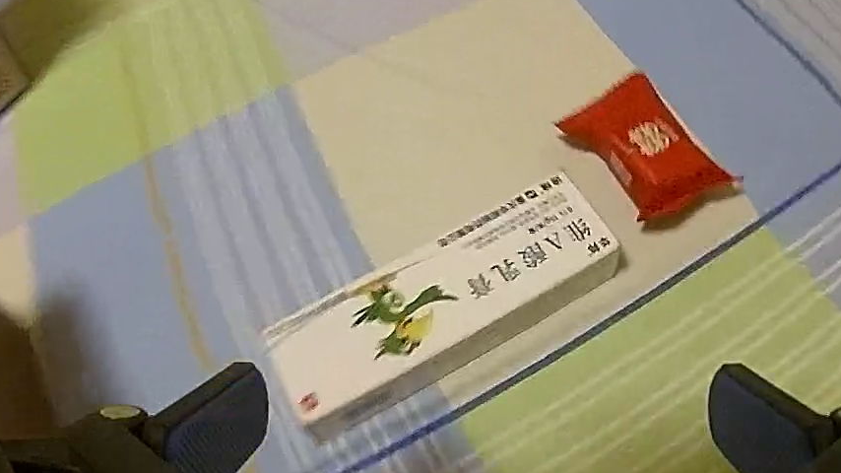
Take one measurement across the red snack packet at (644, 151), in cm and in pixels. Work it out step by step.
Real size ≈ 5.8 cm
Opposite edges: (598, 98), (690, 203)
Size in pixels = √((690 - 598)² + (203 - 98)²) = 140 px
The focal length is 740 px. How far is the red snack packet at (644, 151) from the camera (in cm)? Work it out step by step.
Distance from the camera = focal length × real size / size in pixels = 740 × 5.8 / 140 = 30.7 cm
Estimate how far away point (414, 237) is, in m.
0.289
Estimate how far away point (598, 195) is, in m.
0.297
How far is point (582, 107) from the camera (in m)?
0.321
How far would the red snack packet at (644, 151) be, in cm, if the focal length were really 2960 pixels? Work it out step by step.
Distance from the camera = focal length × real size / size in pixels = 2960 × 5.8 / 140 = 122.6 cm
